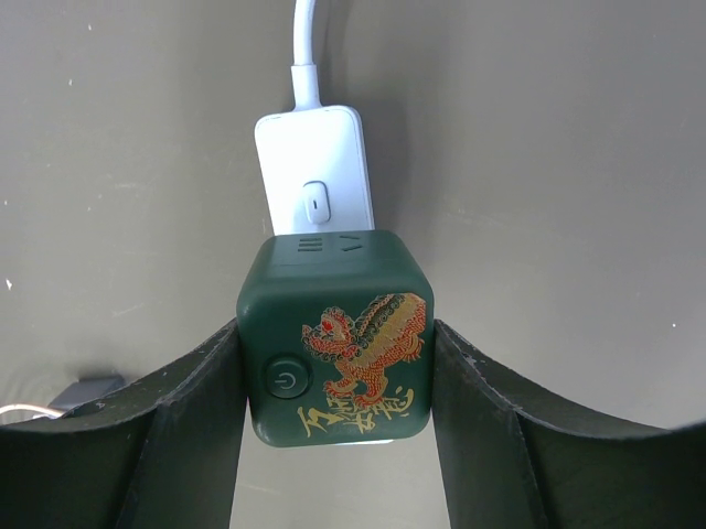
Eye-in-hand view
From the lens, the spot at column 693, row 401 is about 237 millimetres away.
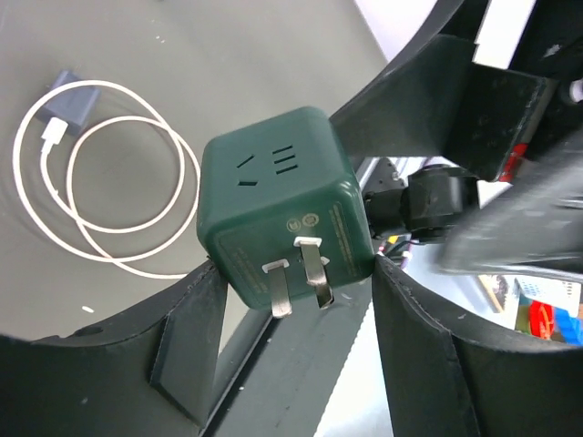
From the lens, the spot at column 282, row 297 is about 124 millimetres away.
